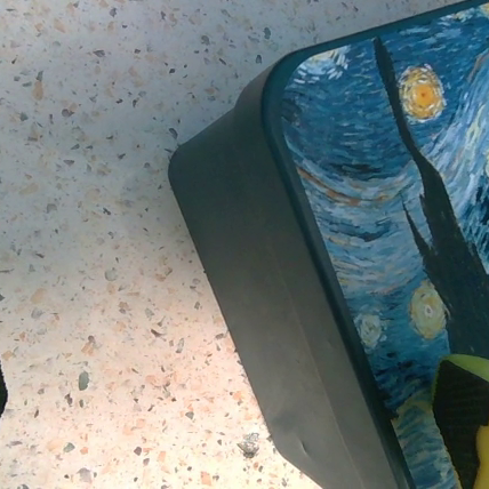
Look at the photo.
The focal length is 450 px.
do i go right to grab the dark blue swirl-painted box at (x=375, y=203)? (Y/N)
Y

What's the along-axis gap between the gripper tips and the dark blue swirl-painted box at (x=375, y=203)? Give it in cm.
Something like 1.6 cm.

